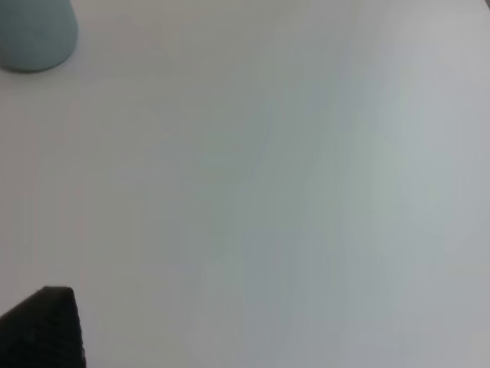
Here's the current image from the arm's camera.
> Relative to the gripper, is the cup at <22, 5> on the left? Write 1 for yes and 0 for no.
1
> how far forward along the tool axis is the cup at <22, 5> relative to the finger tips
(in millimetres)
334 mm
